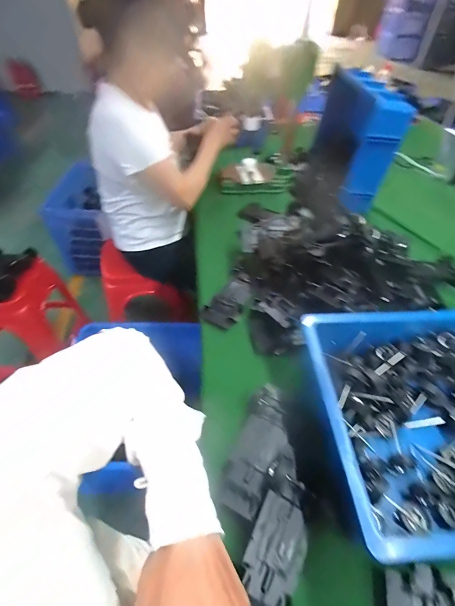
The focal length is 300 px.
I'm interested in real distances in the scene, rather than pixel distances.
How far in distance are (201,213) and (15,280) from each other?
0.756m

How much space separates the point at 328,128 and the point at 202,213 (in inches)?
19.49

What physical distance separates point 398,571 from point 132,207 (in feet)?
3.302

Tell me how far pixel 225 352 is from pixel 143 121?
0.706m

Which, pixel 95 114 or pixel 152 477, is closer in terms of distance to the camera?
pixel 152 477

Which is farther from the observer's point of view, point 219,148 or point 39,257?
point 39,257

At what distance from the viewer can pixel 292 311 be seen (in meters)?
0.587

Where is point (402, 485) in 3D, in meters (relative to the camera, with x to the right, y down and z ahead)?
(0.246, 0.257, 0.423)

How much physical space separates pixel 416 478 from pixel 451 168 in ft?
3.664

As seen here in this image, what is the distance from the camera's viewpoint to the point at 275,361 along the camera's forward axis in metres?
0.577

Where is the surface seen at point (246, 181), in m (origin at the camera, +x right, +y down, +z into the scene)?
(0.063, -0.404, 1.001)

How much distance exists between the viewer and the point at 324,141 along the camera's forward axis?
39.86 inches

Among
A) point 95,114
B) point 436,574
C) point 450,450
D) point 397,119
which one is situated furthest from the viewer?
point 95,114

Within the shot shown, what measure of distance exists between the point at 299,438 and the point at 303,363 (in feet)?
0.420

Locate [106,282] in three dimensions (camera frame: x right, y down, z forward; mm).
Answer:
(-479, -79, 1193)

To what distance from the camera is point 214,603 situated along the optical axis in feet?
0.685

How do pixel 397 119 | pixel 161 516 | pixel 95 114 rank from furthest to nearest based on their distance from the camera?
pixel 95 114, pixel 397 119, pixel 161 516

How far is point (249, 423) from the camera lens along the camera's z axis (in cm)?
48.9

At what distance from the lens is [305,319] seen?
49.5 centimetres

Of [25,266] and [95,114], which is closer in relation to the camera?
[95,114]

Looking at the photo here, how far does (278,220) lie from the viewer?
770 mm

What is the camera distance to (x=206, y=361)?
0.713 meters

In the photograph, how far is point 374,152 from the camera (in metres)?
0.788
